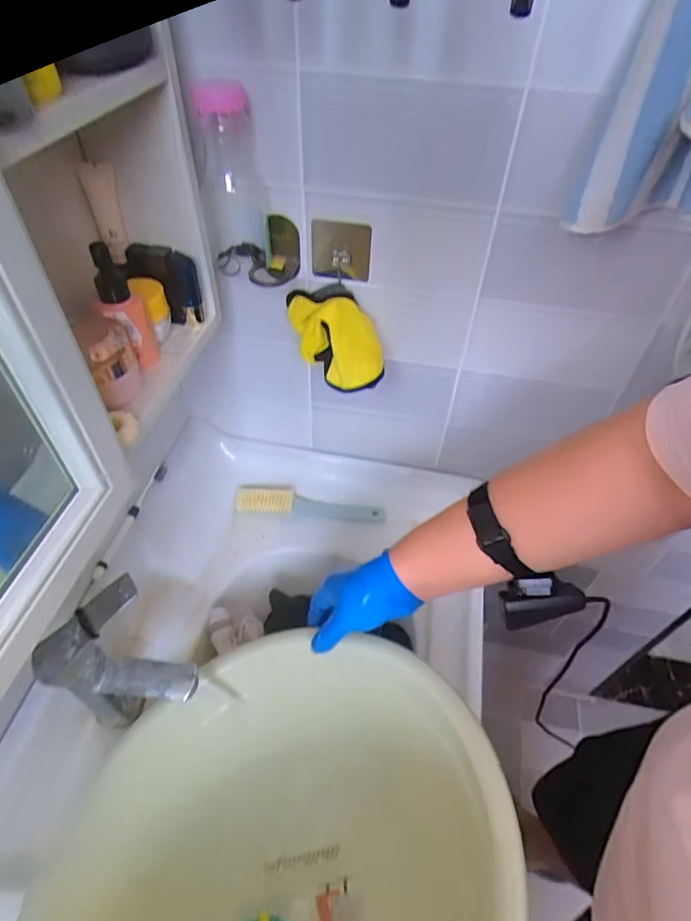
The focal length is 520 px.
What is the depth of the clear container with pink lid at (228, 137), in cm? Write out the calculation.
Edges: (218, 80), (230, 194)
Actual size ≈ 11.0 cm
Apparent size = √((230 − 218)² + (194 − 80)²) = 115 px
Distance = focal length × actual size / apparent size = 520 × 11.0 / 115 = 49.7 cm
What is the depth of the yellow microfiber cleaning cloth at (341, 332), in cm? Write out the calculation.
Edges: (320, 289), (356, 392)
Actual size ≈ 13.5 cm
Apparent size = √((356 − 320)² + (392 − 289)²) = 109 px
Distance = focal length × actual size / apparent size = 520 × 13.5 / 109 = 64.4 cm
